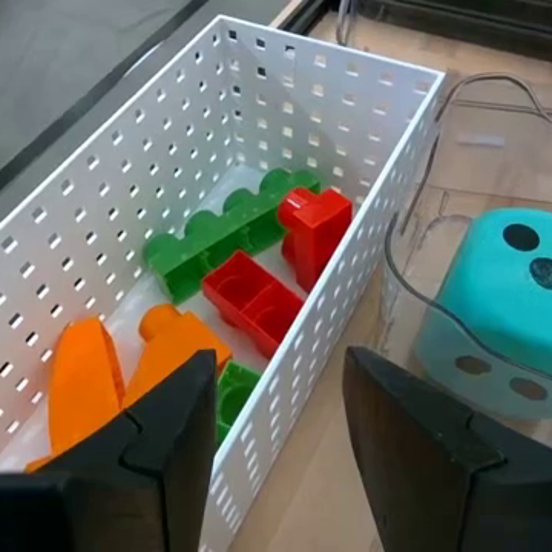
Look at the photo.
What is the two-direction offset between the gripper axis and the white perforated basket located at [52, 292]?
left 0.111 meters and down 0.041 meters
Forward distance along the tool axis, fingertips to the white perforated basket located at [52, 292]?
0.151 meters
